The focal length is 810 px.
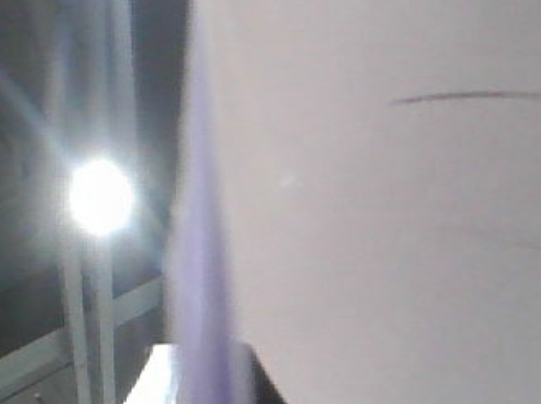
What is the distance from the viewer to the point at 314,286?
10.38 inches

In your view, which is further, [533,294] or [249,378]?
[533,294]

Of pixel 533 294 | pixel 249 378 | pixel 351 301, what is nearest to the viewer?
pixel 249 378

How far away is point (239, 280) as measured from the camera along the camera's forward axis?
0.917 ft

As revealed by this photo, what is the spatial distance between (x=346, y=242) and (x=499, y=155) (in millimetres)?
59

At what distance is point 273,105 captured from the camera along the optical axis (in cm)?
27.5

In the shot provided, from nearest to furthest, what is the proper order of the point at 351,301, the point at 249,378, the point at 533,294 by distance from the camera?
the point at 249,378 → the point at 533,294 → the point at 351,301

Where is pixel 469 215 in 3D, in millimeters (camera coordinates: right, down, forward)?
(50, 4, 212)

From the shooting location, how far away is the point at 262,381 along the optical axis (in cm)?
10.3

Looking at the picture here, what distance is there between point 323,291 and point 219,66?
0.136 metres

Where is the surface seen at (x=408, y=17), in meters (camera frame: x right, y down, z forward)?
(0.039, -0.053, 0.237)

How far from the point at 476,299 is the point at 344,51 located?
8.7 centimetres

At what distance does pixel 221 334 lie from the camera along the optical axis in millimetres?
126

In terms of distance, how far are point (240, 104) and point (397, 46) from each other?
89 millimetres

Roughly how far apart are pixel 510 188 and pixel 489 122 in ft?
0.061

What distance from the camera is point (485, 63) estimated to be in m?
0.218

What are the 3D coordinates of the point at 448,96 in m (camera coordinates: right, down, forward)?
(0.047, -0.028, 0.222)

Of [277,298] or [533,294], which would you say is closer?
[533,294]

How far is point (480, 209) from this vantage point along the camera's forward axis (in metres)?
0.211

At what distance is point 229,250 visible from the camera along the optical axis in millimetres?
279

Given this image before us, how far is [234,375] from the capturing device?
0.354ft

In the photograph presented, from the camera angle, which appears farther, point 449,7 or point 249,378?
point 449,7
